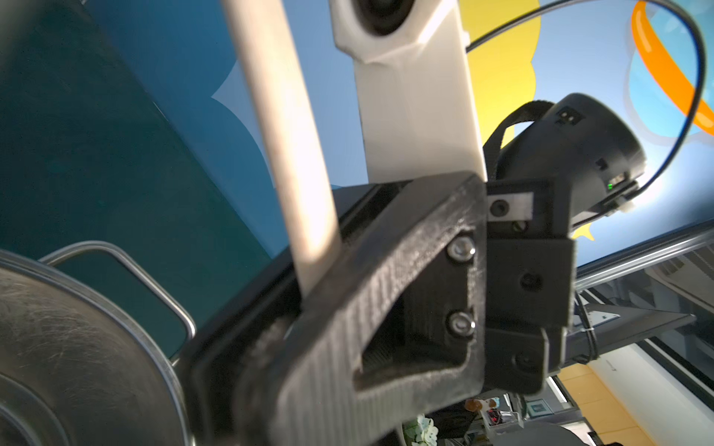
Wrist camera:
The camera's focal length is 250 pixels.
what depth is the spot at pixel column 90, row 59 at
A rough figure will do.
Seen from the camera, the spot at pixel column 90, row 59 lies at a depth of 38 centimeters.
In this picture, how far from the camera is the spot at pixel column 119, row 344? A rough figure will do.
The camera is separated from the spot at pixel column 119, row 344 by 16 centimeters.
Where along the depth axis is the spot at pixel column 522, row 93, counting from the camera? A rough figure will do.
Looking through the camera, the spot at pixel column 522, row 93 is about 47 centimeters away.
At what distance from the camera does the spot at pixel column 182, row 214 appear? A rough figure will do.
Looking through the camera, the spot at pixel column 182, row 214 is about 42 centimeters away.
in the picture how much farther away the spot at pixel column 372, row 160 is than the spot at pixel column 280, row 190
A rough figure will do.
The spot at pixel column 372, row 160 sits deeper in the scene than the spot at pixel column 280, row 190, by 4 centimeters.
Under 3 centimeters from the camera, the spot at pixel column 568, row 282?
no
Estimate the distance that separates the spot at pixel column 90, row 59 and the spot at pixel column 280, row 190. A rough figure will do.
The spot at pixel column 280, row 190 lies at a distance from the spot at pixel column 90, row 59 of about 56 centimeters.
